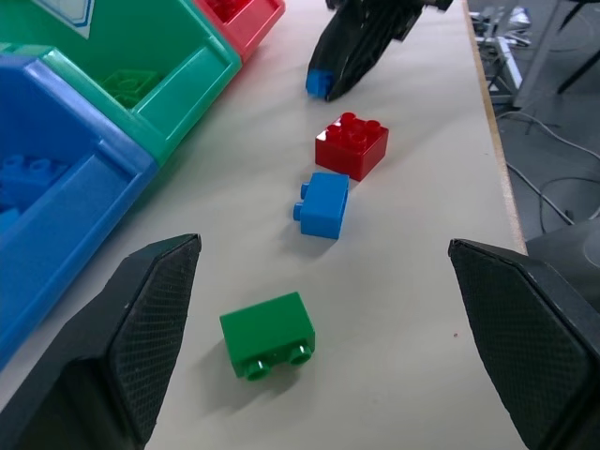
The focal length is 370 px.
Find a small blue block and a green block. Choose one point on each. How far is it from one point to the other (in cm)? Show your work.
Small blue block: pixel (320, 215), depth ≈ 17.9 cm
Green block: pixel (269, 333), depth ≈ 13.5 cm
Difference in the image plane ≈ 4.9 cm
Depth difference = 17.9 - 13.5 = 4.4 cm
Distance = sqrt(difference in the image plane^2 + depth difference^2) = sqrt(4.9^2 + 4.4^2) = 6.6 cm
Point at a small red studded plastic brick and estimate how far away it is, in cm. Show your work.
Position in the image: (351, 147)
Edges: (322, 133), (383, 157)
Size in the image = sqrt((383 - 322)^2 + (157 - 133)^2) = 66 px
Actual size ≈ 4.0 cm
Depth = focal length * actual size / size in the image = 370 * 4.0 / 66 = 22.4 cm
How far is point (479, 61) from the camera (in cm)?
30.6
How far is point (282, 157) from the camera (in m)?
0.23
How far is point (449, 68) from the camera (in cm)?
29.9
